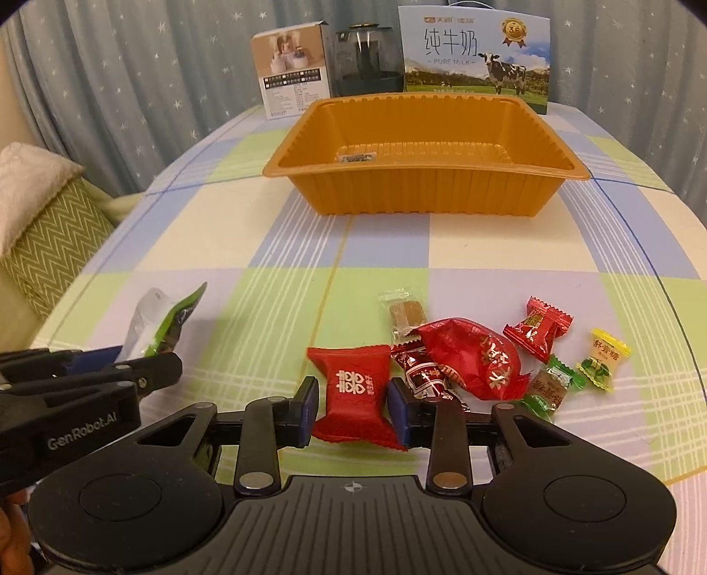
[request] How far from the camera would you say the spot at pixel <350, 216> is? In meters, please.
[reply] 0.300
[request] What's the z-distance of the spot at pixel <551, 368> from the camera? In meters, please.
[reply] 0.158
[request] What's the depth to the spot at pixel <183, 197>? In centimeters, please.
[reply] 39.4
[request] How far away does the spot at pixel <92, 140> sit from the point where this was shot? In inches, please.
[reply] 33.1
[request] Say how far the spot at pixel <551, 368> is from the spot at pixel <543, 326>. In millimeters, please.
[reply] 27
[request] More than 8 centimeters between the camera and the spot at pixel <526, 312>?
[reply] yes
